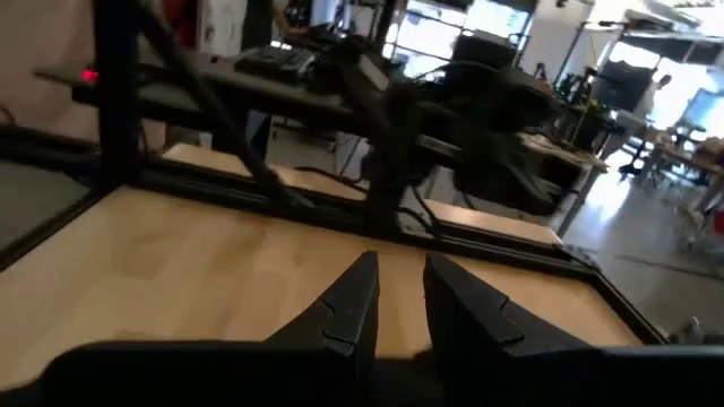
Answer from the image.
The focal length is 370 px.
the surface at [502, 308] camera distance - 70 mm
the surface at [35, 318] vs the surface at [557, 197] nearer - the surface at [35, 318]
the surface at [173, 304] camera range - 341 mm
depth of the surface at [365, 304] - 71 mm
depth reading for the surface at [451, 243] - 566 mm
